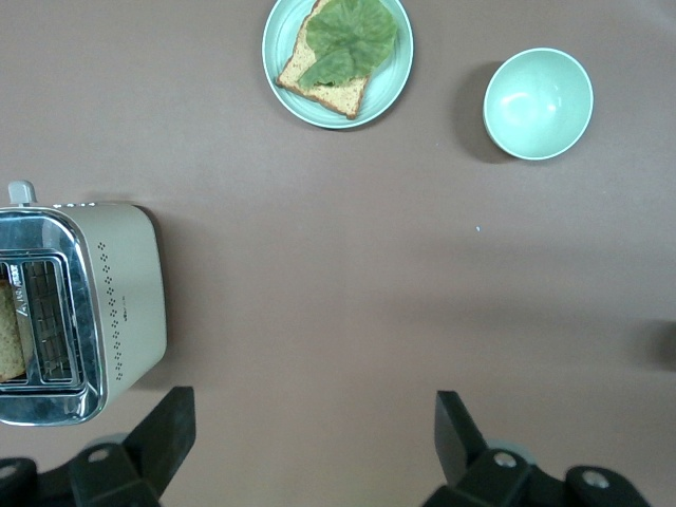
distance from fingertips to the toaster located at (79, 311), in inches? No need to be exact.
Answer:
16 in
